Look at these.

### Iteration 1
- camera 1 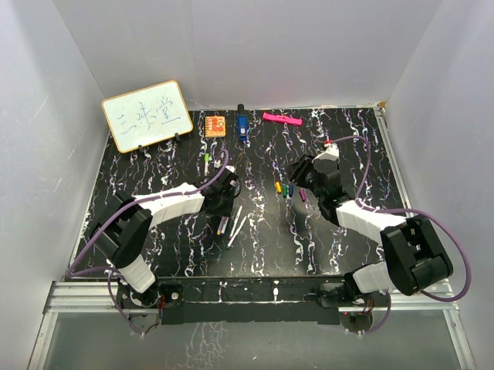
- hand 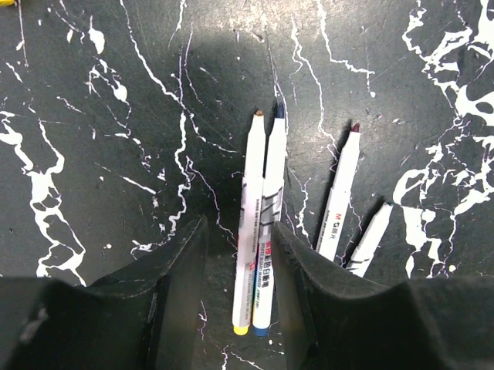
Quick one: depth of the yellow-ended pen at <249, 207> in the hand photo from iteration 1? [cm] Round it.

15 cm from the camera.

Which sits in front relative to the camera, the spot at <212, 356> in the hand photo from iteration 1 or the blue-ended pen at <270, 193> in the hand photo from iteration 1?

The blue-ended pen at <270, 193> in the hand photo from iteration 1 sits closer.


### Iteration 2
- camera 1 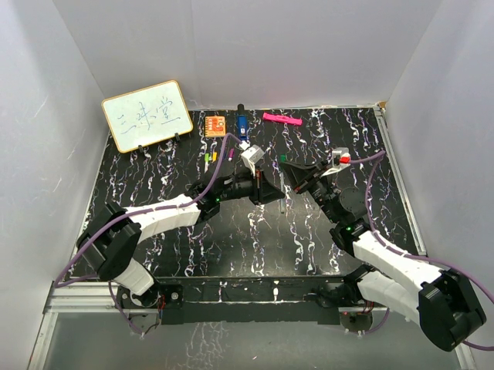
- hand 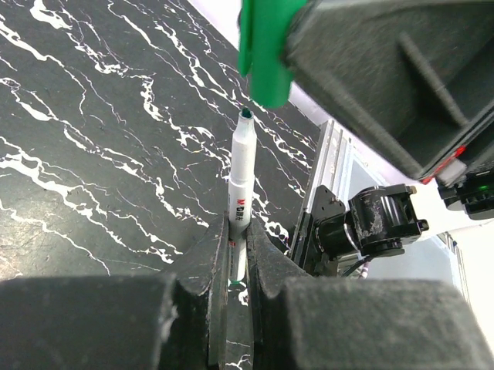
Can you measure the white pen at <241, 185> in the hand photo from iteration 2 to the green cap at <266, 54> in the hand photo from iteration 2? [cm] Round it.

My estimate is 6 cm.

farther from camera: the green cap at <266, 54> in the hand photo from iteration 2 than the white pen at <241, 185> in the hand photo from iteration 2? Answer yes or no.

no

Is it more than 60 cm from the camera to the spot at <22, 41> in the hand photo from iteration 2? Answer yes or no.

no

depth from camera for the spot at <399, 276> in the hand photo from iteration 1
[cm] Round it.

Roughly 18 cm.

